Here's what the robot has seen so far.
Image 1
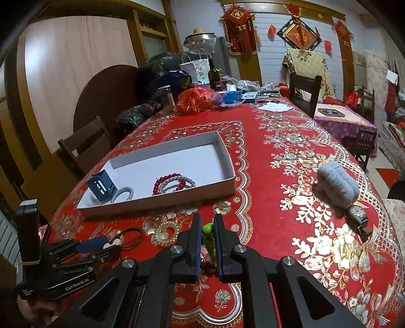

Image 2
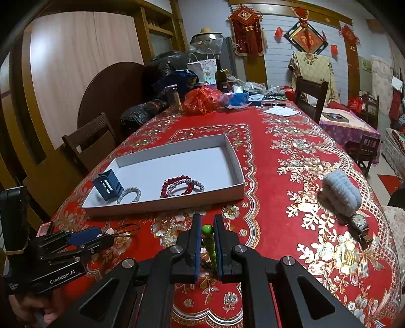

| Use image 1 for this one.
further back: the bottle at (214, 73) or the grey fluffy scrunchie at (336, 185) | bottle |
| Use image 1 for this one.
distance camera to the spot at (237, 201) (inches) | 9.4 |
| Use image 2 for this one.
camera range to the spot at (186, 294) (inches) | 5.8 |
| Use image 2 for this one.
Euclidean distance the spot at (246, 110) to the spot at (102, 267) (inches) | 30.7 |
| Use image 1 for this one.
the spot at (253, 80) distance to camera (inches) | 87.5 |
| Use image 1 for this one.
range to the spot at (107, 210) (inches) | 10.0 |
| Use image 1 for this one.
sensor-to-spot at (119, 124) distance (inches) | 34.5 |
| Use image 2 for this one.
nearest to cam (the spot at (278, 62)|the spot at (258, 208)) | spot at (258, 208) |
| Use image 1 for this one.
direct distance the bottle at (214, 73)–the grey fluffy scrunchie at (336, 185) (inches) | 38.7 |
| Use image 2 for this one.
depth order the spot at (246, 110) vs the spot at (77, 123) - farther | spot at (77, 123) |
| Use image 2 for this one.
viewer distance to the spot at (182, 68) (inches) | 45.9 |
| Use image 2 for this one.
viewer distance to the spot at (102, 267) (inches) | 7.2 |
